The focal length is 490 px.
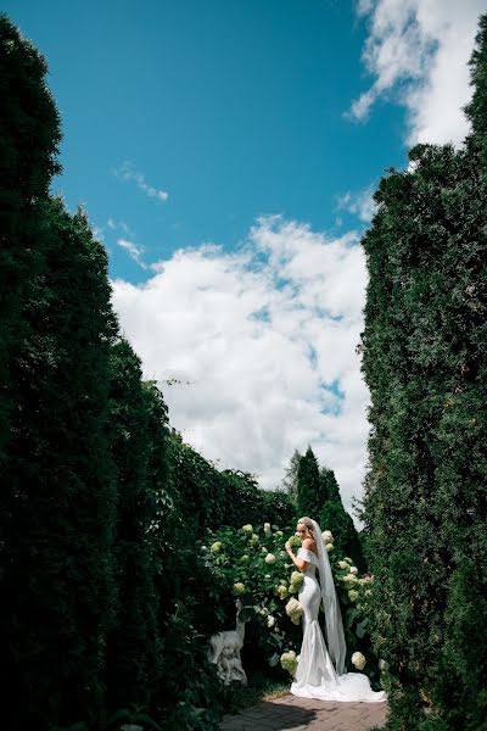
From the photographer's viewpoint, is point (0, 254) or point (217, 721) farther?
point (217, 721)

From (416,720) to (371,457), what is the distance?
206 centimetres

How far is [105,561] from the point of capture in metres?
3.58

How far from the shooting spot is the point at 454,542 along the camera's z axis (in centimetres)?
351

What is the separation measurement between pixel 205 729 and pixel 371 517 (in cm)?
221

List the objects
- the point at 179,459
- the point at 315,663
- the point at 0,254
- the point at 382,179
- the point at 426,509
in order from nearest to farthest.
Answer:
1. the point at 0,254
2. the point at 426,509
3. the point at 382,179
4. the point at 315,663
5. the point at 179,459

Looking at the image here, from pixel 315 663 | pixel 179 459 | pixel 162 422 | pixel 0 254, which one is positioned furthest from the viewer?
pixel 179 459

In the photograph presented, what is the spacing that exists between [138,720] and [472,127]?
4933 mm

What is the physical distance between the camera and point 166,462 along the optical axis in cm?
549

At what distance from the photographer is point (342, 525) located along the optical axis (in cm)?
1241

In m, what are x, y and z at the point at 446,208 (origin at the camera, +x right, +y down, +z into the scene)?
(1.71, -1.32, 4.11)

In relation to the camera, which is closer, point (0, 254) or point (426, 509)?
point (0, 254)

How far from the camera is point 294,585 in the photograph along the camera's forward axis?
7.18m

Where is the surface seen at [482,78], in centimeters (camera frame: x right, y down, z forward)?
(167, -200, 340)

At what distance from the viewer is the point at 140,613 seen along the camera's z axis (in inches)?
164

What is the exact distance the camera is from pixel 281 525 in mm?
12953

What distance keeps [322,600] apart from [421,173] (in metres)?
6.10

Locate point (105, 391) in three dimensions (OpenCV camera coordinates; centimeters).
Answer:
(-113, 21, 398)

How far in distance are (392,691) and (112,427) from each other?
10.4 feet

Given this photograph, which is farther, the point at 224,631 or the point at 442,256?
the point at 224,631

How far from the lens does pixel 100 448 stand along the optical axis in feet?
12.5

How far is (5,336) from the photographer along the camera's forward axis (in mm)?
2361

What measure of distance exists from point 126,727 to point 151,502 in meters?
1.81
